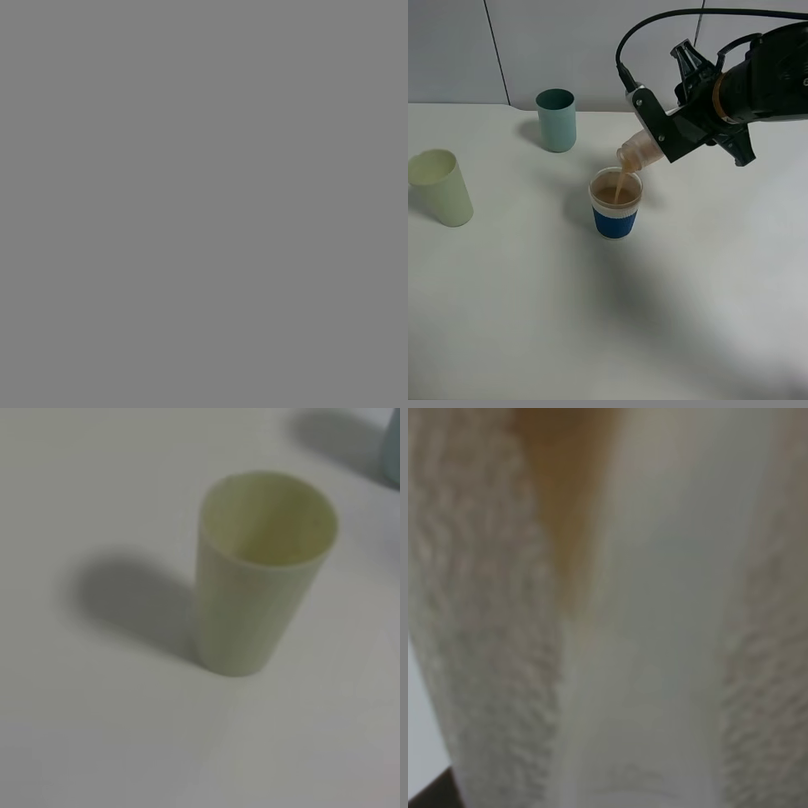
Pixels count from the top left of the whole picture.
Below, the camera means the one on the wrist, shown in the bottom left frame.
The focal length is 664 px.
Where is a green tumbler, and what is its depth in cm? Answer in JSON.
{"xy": [262, 573], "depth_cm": 29.3}
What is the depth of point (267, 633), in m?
0.340
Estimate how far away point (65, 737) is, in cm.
34.5
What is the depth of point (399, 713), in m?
0.364
